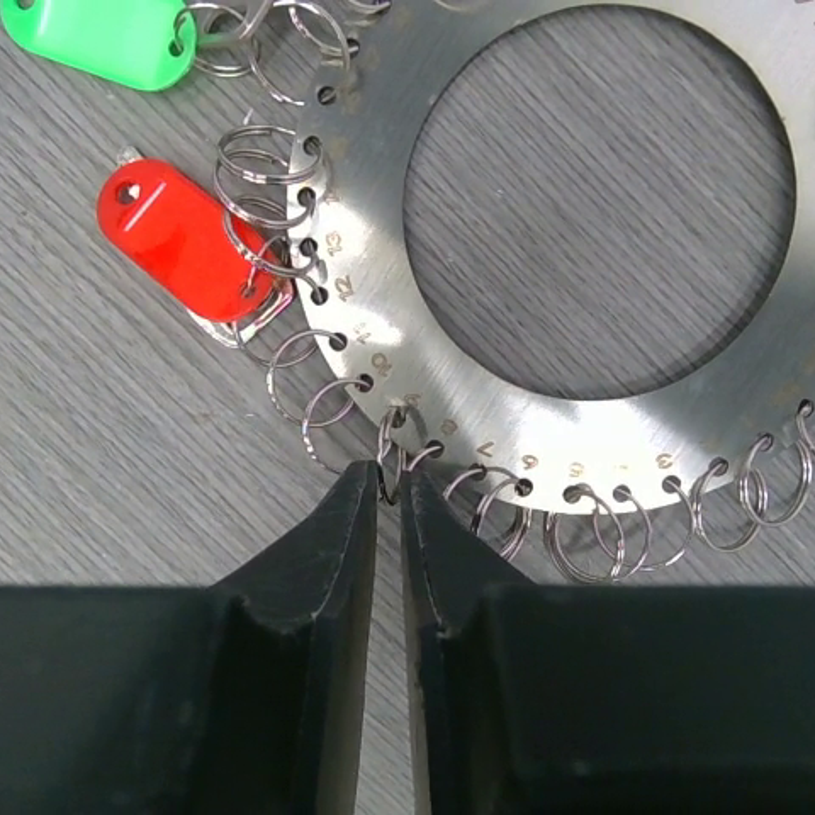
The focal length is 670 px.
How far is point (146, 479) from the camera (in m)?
0.164
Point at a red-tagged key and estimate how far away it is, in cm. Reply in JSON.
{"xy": [153, 213], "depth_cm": 14.8}
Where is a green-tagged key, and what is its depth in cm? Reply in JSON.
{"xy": [134, 43], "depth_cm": 14.5}
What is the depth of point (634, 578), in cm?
16.2
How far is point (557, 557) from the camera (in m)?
0.162
